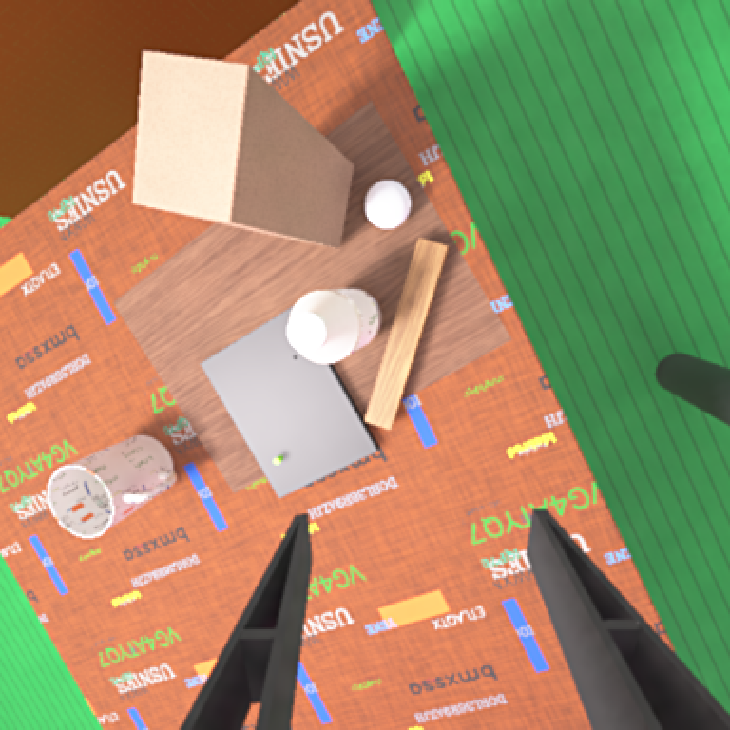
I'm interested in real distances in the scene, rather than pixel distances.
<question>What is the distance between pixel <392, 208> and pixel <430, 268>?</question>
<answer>6.6 centimeters</answer>
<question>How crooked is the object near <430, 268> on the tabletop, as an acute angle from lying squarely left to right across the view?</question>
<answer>74°</answer>
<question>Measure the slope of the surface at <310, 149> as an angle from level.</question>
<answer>90°</answer>
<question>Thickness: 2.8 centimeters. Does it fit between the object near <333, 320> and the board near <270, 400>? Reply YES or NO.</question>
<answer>NO</answer>
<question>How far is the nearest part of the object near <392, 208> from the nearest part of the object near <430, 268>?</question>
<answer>2.2 centimeters</answer>
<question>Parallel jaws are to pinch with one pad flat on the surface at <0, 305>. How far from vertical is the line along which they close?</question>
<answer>0°</answer>
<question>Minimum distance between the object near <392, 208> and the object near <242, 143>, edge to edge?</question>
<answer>2.5 centimeters</answer>
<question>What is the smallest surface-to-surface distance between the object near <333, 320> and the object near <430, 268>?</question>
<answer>1.5 centimeters</answer>
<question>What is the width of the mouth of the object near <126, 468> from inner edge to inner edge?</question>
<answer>7.8 centimeters</answer>
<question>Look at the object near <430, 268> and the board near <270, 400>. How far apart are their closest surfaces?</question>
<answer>0.7 centimeters</answer>
